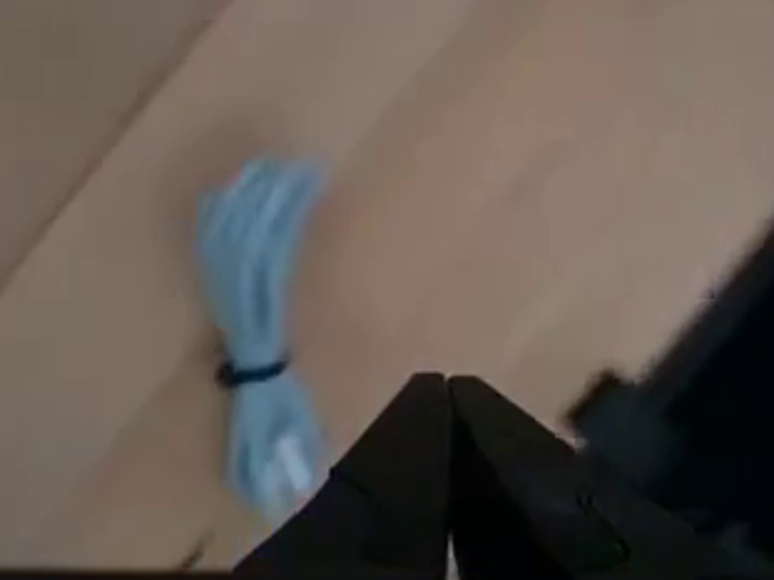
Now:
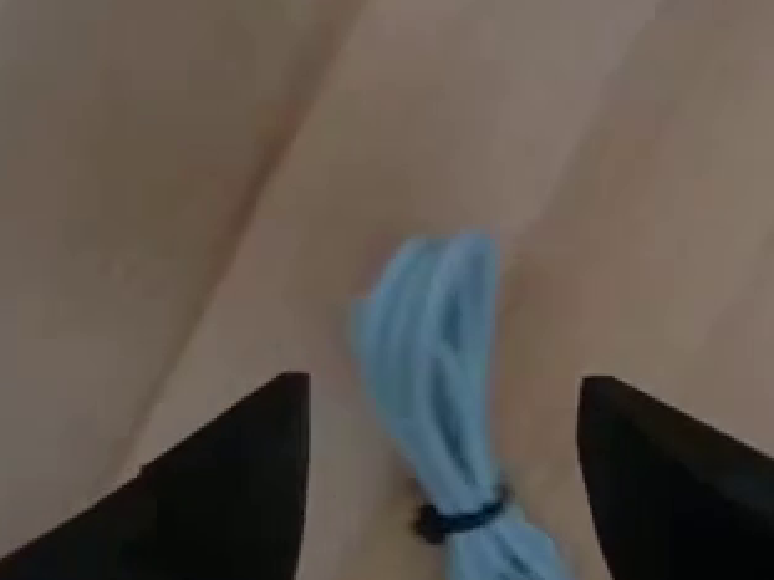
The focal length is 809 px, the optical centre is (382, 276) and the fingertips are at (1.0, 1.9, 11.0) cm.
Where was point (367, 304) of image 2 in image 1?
[215, 205]
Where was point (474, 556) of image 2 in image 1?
[254, 403]
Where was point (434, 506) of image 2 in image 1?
[232, 363]
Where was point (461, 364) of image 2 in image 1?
[276, 257]
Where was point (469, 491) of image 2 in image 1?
[265, 347]
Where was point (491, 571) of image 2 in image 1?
[265, 416]
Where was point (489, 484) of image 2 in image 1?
[276, 352]
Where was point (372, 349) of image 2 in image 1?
[213, 241]
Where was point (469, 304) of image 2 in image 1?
[286, 218]
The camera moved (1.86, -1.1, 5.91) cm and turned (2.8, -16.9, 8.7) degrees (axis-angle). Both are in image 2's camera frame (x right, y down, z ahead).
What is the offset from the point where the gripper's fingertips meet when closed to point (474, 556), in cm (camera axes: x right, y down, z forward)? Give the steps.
Same point in image 1: (254, 403)
Lens distortion: small
Corrected for the turn = (254, 403) rotated by (-2.8, 16.9, -8.7) degrees = (518, 444)
Disparity in y = 444 - 556 = -112 px
Pixels from centre = 444 - 276 = 168 px
Depth = (focal length * move down - pixels from centre * move ahead) / disparity = (809 * (-1.1) - 168 * 5.91) / (-112) = (-889.9 - 992.88) / (-112) = -1882.78 / (-112) = 16.8 cm
Right of the camera = (x - centre x) * depth / focal length = (474 - 382) * 16.8 / 809 = 1.9 cm
Down from the camera = (y - centre y) * depth / focal length = (556 - 276) * 16.8 / 809 = 5.8 cm
Offset = (right, down, depth) - fingertips = (1.9, 5.8, 16.8) - (1.0, 1.9, 11.0) = (0.9, 3.9, 5.8) cm
Between the fingers? no
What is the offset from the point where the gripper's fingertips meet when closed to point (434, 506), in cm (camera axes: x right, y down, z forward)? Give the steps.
Same point in image 1: (232, 363)
Lens distortion: small
Corrected for the turn = (232, 363) rotated by (-2.8, 16.9, -8.7) degrees = (490, 406)
Disparity in y = 406 - 506 = -100 px
Pixels from centre = 406 - 276 = 130 px
Depth = (focal length * move down - pixels from centre * move ahead) / disparity = (809 * (-1.1) - 130 * 5.91) / (-100) = (-889.9 - 768.3) / (-100) = -1658.2 / (-100) = 16.6 cm
Right of the camera = (x - centre x) * depth / focal length = (434 - 382) * 16.6 / 809 = 1.1 cm
Down from the camera = (y - centre y) * depth / focal length = (506 - 276) * 16.6 / 809 = 4.7 cm
Offset = (right, down, depth) - fingertips = (1.1, 4.7, 16.6) - (1.0, 1.9, 11.0) = (0.1, 2.8, 5.6) cm
Between the fingers? no
